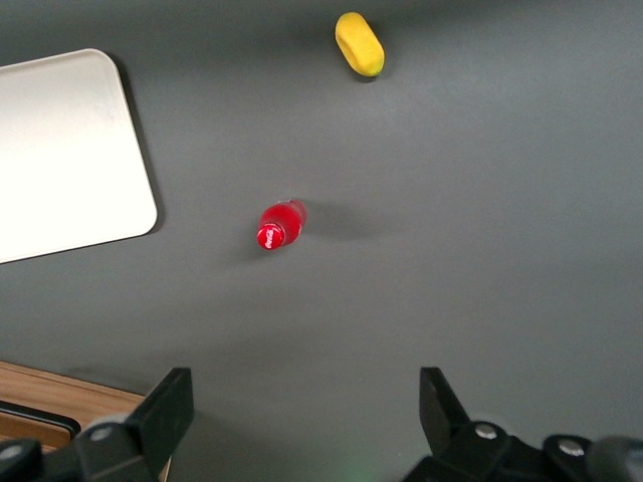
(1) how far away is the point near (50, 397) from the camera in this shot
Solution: approximately 0.59 meters
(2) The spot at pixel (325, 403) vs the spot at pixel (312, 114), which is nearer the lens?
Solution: the spot at pixel (312, 114)
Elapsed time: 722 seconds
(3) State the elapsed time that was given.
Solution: 722 seconds
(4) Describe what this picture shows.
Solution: A robot gripper's black fingers reach into view over a grey surface that holds several objects, some of them only partly in frame.
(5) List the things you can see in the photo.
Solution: A yellow fruit-like object, a small red bottle, a white rounded-corner panel, part of a wooden item with a black handle, and two black gripper fingers.
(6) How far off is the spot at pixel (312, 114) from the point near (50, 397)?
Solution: approximately 0.59 meters
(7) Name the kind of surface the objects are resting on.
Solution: A plain grey surface
